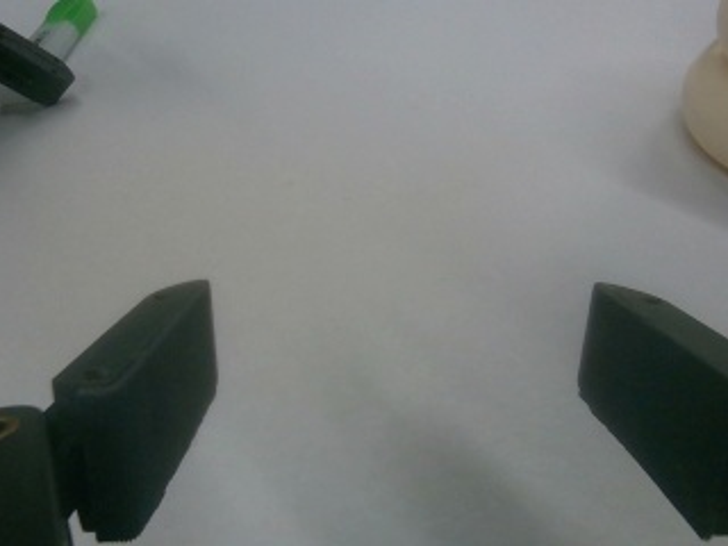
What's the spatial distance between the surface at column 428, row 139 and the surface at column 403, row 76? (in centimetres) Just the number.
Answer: 5.8
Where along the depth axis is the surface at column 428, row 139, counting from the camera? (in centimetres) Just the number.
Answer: 23.5
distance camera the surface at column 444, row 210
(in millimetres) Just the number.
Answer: 205
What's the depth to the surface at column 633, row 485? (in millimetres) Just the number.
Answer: 134
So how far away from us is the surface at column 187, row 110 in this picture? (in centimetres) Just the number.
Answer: 26.8
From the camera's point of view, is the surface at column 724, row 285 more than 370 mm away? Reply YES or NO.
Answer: NO.
